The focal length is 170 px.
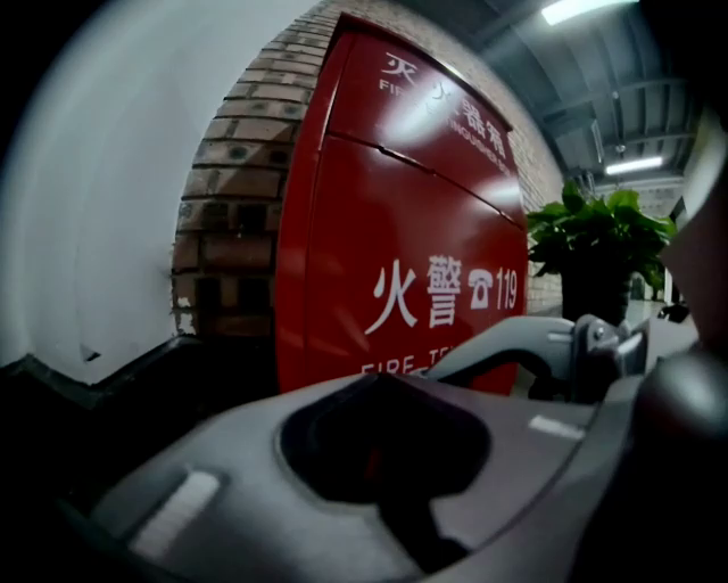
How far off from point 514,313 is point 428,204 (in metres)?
0.210

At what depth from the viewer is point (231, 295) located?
22.8 centimetres

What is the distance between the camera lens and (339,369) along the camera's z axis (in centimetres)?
10.1

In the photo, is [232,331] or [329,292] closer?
[329,292]

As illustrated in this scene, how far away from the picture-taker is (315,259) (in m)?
0.093

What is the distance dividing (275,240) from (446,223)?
0.248 m

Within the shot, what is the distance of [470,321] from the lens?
0.156 meters

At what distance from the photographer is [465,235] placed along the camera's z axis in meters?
0.146

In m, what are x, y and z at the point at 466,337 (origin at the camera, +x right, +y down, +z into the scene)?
(0.096, 0.048, 0.155)

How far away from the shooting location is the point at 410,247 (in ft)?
0.390

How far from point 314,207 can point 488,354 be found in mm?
139

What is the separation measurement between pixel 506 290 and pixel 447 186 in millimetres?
154

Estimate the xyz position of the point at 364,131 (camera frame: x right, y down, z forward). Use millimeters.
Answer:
(-4, -114, 98)

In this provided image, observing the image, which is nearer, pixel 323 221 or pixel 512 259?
pixel 323 221

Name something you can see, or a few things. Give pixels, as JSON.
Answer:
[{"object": "potted plant", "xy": [597, 245]}]

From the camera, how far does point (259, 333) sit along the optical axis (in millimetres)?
249

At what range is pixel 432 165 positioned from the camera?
0.410 feet

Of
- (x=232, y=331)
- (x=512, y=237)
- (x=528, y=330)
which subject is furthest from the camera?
(x=232, y=331)
